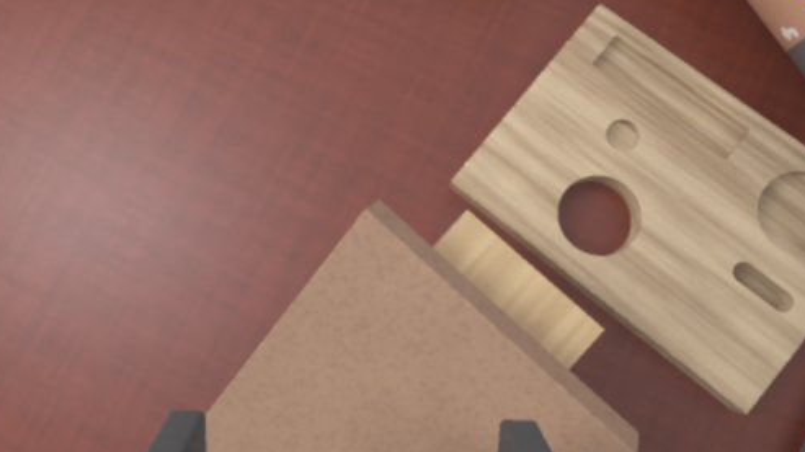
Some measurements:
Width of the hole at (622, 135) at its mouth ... 1.3 centimeters
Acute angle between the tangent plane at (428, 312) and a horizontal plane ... 33°
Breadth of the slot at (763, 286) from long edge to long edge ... 0.8 centimeters
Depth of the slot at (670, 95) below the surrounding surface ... 0.4 centimeters
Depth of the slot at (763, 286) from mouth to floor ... 0.9 centimeters
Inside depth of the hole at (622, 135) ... 0.4 centimeters
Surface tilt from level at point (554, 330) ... 0°
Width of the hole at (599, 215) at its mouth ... 3.2 centimeters
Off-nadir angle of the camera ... 8°
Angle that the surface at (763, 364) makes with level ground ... 0°
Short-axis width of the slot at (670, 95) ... 1.6 centimeters
